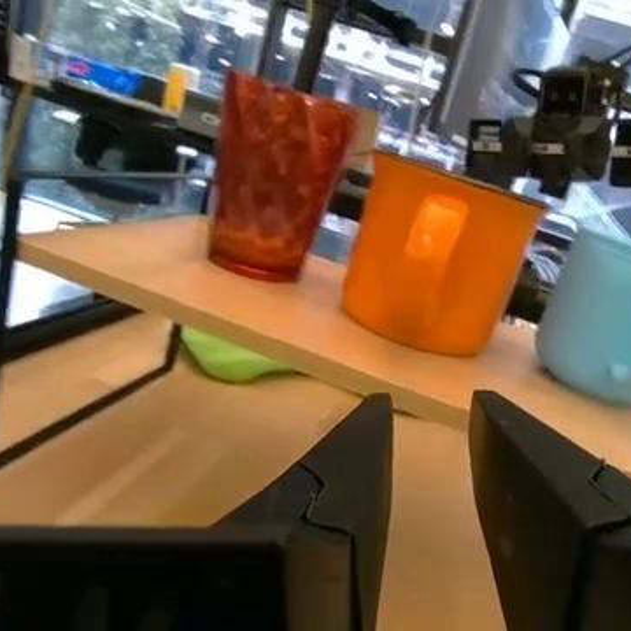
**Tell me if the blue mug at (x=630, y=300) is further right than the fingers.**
yes

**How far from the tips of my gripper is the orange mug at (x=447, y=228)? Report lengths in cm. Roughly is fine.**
20 cm

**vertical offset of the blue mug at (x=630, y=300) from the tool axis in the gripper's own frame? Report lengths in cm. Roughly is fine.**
down 4 cm

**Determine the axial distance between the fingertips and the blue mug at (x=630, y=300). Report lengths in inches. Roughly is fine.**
8 in

